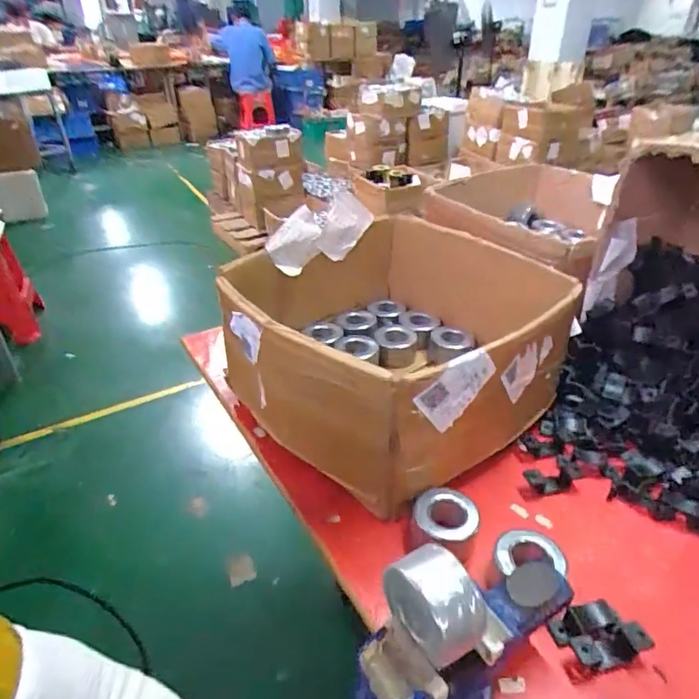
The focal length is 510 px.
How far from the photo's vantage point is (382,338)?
0.74 meters

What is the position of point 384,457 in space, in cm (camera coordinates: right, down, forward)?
(3.2, 9.9, 47.1)

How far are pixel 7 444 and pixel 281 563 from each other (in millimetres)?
1045

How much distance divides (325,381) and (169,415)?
1.34 m

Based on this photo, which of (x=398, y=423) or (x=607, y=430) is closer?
(x=398, y=423)

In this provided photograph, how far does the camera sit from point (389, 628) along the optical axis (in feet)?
1.10

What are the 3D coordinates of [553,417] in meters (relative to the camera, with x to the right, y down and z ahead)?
(0.254, 0.085, 0.641)

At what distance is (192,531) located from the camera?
4.954 ft

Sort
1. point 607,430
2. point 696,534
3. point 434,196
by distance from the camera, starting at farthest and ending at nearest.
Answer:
point 434,196
point 607,430
point 696,534

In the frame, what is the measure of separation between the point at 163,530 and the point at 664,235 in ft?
4.77

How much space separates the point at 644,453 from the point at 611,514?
0.09 m

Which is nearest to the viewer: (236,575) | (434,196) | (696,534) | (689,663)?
(689,663)

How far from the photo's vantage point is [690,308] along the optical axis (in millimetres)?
628

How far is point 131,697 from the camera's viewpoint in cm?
31.6

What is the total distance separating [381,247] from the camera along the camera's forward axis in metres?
0.75

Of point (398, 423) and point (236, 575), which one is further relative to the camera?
point (236, 575)

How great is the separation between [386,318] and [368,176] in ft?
6.20

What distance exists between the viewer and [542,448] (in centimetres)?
60.8

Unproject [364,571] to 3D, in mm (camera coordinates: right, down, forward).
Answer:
(15, 216, 500)

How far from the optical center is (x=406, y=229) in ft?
2.50

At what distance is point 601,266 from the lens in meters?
0.70

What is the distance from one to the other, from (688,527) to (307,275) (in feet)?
1.78

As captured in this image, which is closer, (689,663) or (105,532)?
(689,663)
